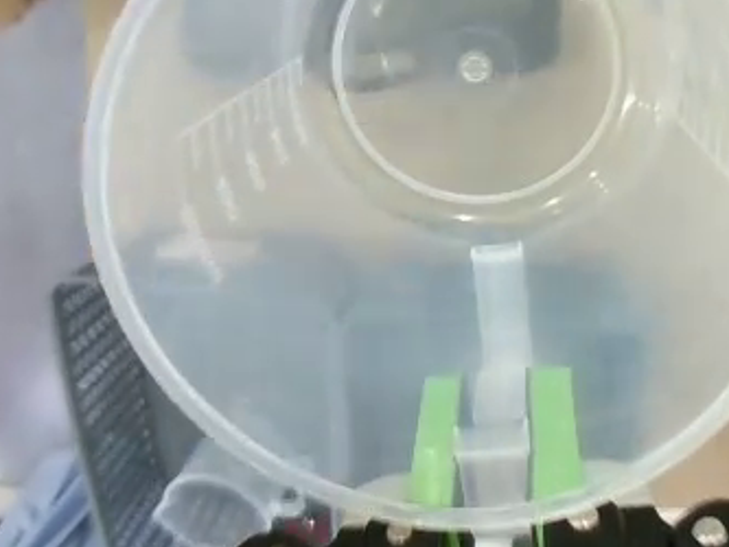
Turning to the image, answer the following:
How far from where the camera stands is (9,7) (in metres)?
0.728

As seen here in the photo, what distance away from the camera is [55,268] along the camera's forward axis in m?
1.813

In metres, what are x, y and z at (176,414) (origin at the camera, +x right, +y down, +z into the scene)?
(-0.184, 0.139, 0.755)

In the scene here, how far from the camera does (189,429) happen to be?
29.88 inches

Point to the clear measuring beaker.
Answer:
(469, 106)

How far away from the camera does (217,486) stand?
2.296 ft

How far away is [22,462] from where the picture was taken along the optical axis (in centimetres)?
210.2

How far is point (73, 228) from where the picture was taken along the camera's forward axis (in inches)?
69.24

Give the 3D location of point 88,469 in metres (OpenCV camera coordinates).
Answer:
(-0.239, 0.171, 0.649)

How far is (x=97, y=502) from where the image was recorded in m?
0.663

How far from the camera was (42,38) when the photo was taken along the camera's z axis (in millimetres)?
1591
